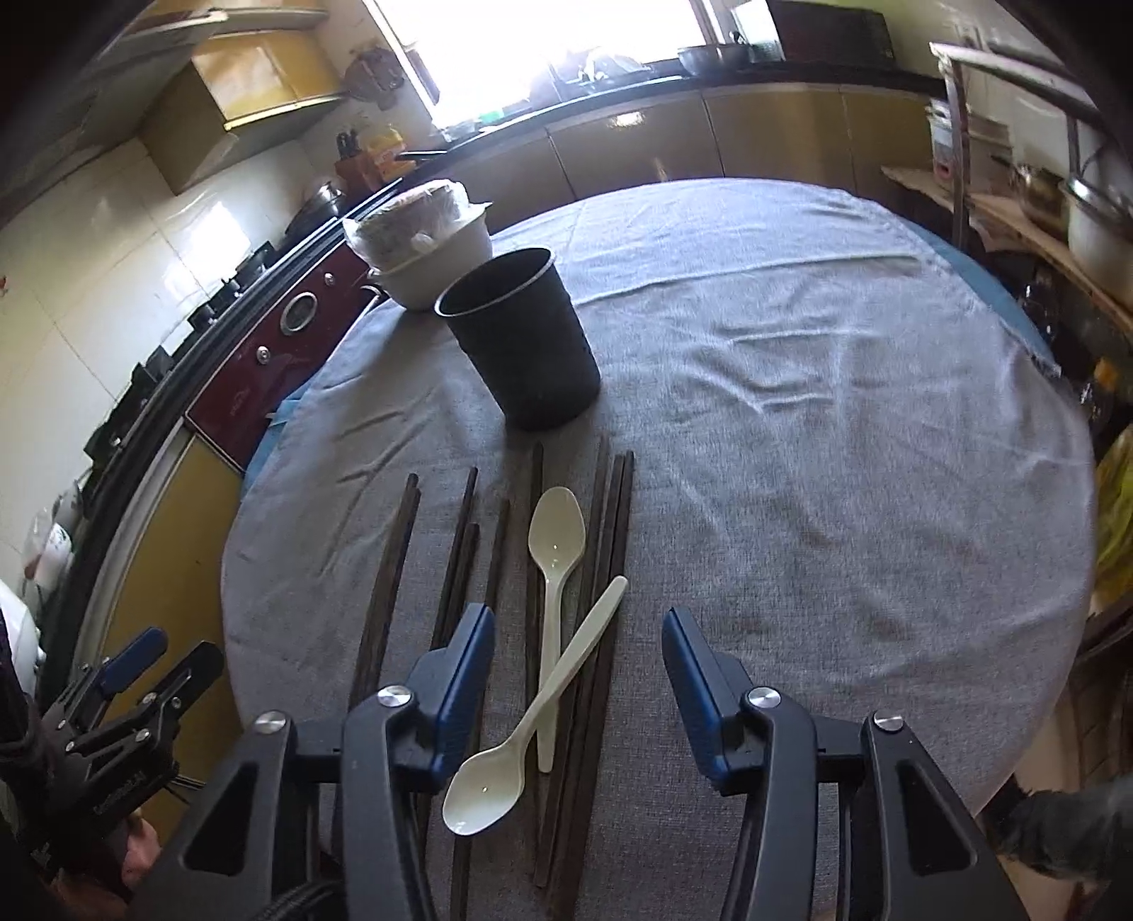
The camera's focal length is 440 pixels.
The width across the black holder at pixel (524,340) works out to 7 cm.
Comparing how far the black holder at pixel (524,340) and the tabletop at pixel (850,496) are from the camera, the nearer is the tabletop.
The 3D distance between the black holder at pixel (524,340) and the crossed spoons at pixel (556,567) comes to 13 cm.
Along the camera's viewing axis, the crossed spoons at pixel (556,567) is 22 cm out.
